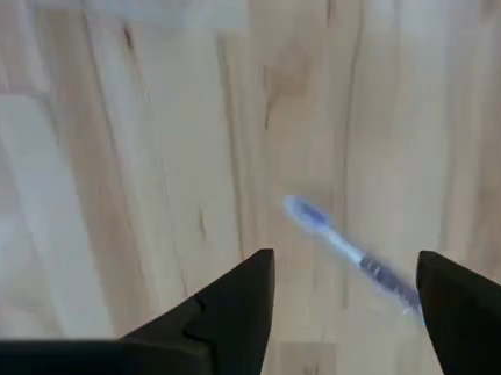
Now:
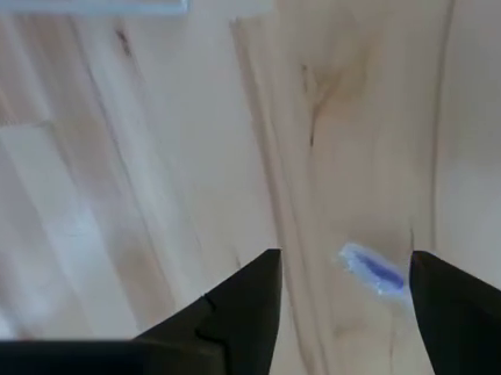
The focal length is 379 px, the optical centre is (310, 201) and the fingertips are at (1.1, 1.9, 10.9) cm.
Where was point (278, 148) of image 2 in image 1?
[241, 127]
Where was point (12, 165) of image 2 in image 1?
out of view
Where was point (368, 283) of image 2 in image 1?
[301, 222]
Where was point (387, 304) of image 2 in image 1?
[313, 238]
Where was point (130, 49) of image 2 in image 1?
[133, 45]
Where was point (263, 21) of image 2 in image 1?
[238, 34]
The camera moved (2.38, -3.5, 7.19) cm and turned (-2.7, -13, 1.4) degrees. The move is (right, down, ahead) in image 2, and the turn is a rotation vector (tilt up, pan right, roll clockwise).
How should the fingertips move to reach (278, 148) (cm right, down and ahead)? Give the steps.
In image 1: (241, 127)
Lens distortion: small
Corrected for the turn = (241, 127) rotated by (2.7, 13, -1.4) degrees = (326, 110)
Shift in x = 326 − 278 = 48 px
Pixels from centre = 326 − 310 = 16 px
Depth = (focal length × move right − pixels from centre × move ahead) ÷ shift = (379 × 2.38 − 16 × 7.19) ÷ 48 = (902.02 − 115.04) ÷ 48 = 786.98 ÷ 48 = 16.4 cm
Right of the camera = (x − centre x) × depth ÷ focal length = (278 − 310) × 16.4 ÷ 379 = -1.4 cm
Down from the camera = (y − centre y) × depth ÷ focal length = (148 − 201) × 16.4 ÷ 379 = -2.3 cm
From the fingertips = (right, down, depth) − fingertips = (-1.4, -2.3, 16.4) − (1.1, 1.9, 10.9) = (-2.5, -4.2, 5.5) cm
If I closed now, would that point be between the fingertips? no
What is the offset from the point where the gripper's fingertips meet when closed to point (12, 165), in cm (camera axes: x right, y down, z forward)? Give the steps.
In image 1: out of view, so can't triangulate
Depth by eye ≈ 21.7 cm
Right of the camera ≈ -17.3 cm
Down from the camera ≈ -2.1 cm
From the fingertips = (right, down, depth) − fingertips = (-17.3, -2.1, 21.7) − (1.1, 1.9, 10.9) = (-18.4, -4.0, 10.8) cm
If I closed now, would that point be between the fingertips? no
